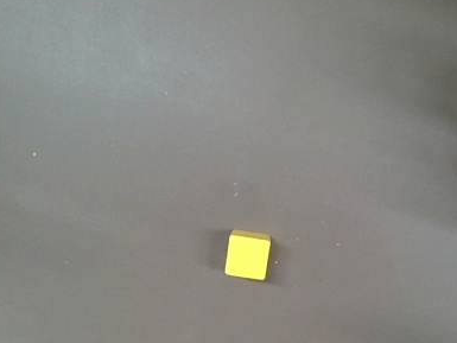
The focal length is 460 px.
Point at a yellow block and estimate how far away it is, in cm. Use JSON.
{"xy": [246, 254], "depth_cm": 55.6}
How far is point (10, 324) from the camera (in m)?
0.641
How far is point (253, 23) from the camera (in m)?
0.570
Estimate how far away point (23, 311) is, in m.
0.637
